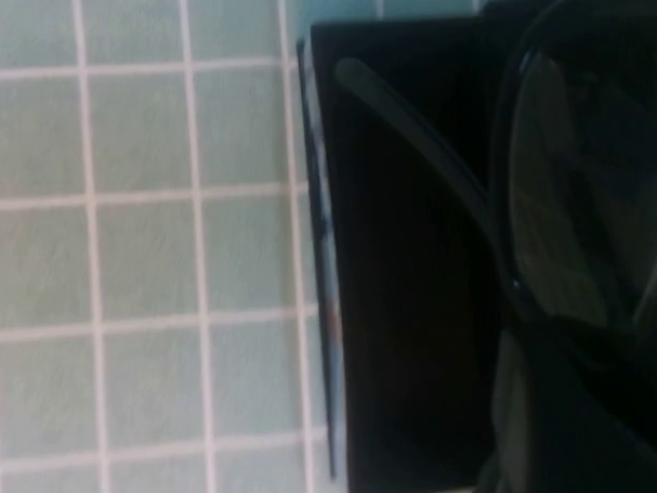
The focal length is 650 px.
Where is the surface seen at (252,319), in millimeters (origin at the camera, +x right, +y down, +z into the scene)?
(-33, 32, 285)

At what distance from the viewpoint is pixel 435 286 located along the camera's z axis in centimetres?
26.6

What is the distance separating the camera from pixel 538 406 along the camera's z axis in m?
0.081

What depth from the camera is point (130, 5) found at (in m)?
0.288

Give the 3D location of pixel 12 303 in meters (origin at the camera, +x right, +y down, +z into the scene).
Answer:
(-0.130, 0.024, 0.272)

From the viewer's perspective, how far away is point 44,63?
0.281 meters

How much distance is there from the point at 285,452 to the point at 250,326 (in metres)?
0.056

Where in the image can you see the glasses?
[577, 198]

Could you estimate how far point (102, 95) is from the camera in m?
0.284

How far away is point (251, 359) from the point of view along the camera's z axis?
0.284m

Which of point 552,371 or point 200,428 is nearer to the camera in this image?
point 552,371

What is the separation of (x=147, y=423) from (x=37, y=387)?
0.153ft

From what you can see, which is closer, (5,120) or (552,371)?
(552,371)

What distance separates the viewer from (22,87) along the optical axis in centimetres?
27.9

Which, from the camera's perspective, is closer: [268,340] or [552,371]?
[552,371]

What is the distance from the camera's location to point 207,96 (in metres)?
0.290

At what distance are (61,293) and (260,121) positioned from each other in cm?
11.1

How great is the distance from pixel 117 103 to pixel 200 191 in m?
0.051
